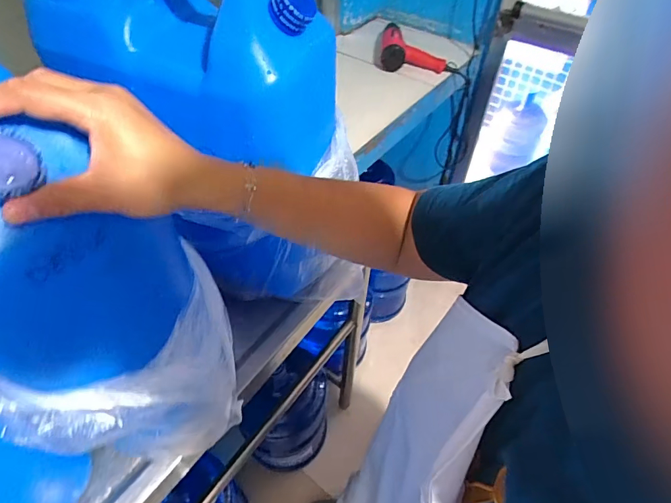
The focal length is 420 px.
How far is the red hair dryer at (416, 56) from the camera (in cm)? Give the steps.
Opposite edges: (387, 24), (454, 71)
Physical size ~ 26.0 cm
Size in pixels = sqrt((454 - 387)**2 + (71 - 24)**2) = 82 px
Distance from the camera = focal length * physical size / size in pixels = 420 * 26.0 / 82 = 133.2 cm
